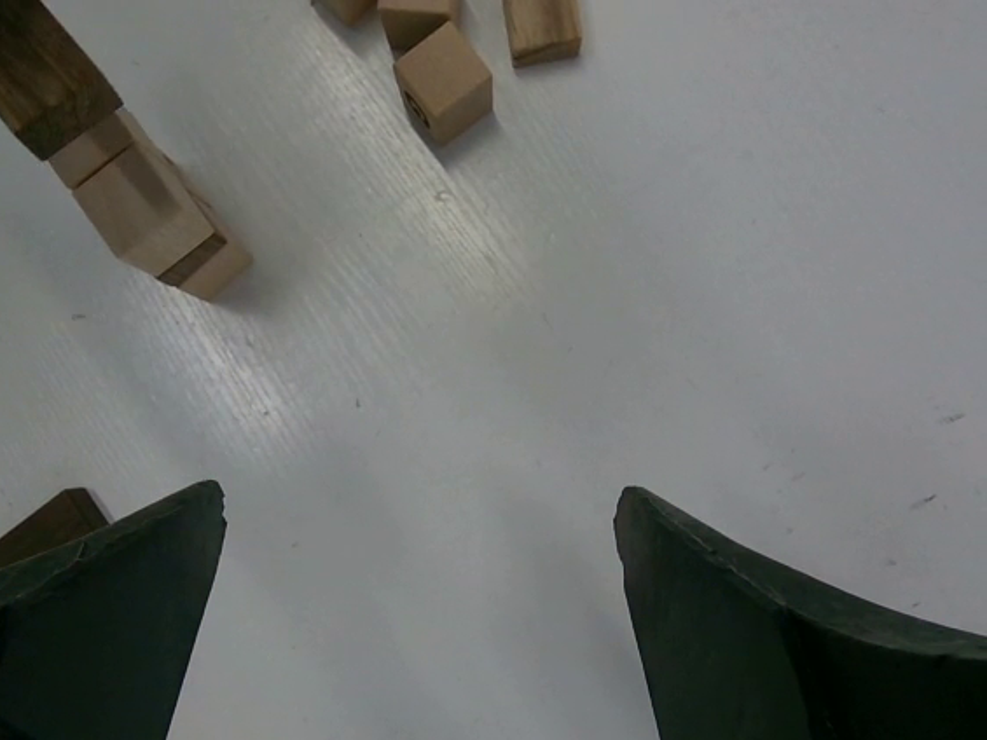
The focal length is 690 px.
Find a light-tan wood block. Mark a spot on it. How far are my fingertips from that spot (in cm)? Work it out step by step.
Where the fingertips would meet: at (417, 500), depth ≈ 14.9 cm
Light-tan wood block: at (138, 205), depth ≈ 23.8 cm
Forward = object depth - fingertip depth = 23.8 - 14.9 = 8.9 cm
Right of the fingertips ≈ -10.0 cm
Down from the fingertips ≈ -9.1 cm
Total distance = sqrt(forward^2 + right^2 + down^2) = sqrt(8.9^2 + (-10.0)^2 + (-9.1)^2) = 16.2 cm
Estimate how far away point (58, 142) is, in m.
0.20
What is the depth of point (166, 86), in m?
0.32
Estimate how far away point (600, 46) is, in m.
0.30
